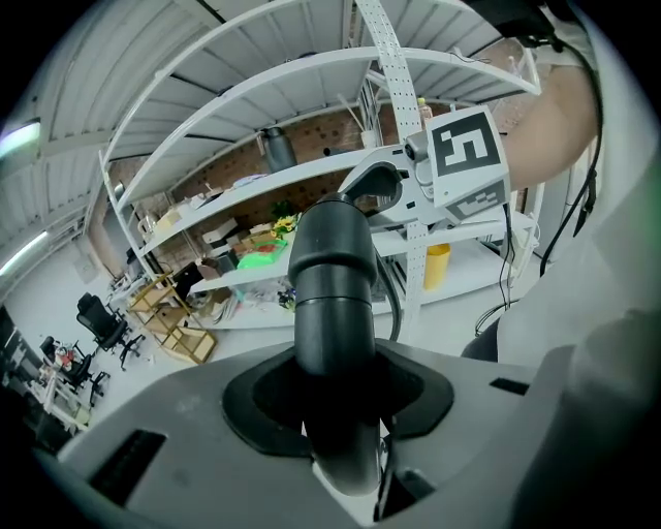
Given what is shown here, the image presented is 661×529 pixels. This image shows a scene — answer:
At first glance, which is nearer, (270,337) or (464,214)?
(464,214)

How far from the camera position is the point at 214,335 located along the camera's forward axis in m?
1.257

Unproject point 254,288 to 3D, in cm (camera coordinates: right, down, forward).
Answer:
(-76.1, 23.6, 137.8)

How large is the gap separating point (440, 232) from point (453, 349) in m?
0.711

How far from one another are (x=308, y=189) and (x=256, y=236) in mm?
557

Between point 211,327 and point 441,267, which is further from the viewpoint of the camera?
point 211,327

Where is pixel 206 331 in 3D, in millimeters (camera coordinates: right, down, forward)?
(-1143, 597, 1094)

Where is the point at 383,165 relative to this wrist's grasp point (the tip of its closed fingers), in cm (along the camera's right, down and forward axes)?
(5.3, -17.8, 6.5)

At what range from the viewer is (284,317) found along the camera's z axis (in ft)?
3.520

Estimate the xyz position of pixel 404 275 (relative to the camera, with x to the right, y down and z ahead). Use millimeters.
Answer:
(562, 94, 1211)

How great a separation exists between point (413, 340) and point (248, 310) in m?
1.285

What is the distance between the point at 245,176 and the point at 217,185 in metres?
0.313

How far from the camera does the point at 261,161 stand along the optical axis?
1.068 meters

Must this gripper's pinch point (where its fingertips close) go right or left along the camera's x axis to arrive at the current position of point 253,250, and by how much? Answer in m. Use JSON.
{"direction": "left", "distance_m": 0.524}

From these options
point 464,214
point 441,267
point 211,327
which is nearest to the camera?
point 464,214

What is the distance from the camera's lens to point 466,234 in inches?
26.90

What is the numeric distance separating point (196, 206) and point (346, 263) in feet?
3.647

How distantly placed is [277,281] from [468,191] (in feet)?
4.721

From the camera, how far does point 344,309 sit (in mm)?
87

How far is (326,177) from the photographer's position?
45.34 inches

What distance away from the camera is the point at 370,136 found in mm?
634

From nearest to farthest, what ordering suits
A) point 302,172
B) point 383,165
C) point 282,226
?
point 383,165, point 302,172, point 282,226

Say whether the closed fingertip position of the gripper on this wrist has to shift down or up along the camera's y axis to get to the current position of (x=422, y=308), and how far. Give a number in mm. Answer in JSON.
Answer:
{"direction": "down", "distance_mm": 280}

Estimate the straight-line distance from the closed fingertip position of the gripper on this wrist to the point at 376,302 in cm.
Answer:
95.8

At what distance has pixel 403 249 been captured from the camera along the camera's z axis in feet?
2.403

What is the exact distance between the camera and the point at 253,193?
1.945ft

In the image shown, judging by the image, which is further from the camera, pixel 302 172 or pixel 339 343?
pixel 302 172
